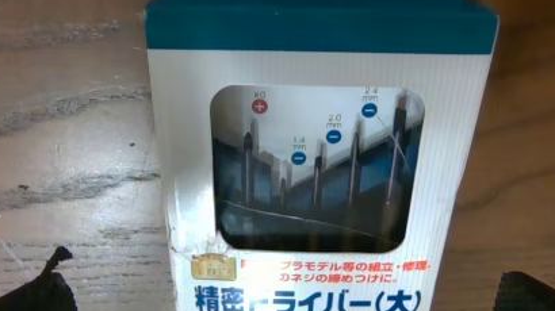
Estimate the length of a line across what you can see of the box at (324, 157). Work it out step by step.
Physical size ≈ 7.4 cm
Opposite edges: (160, 157), (466, 157)
Size in pixels = 466 − 160 = 306 px
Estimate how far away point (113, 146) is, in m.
0.13
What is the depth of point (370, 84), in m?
0.10
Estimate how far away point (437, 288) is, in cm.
15.4
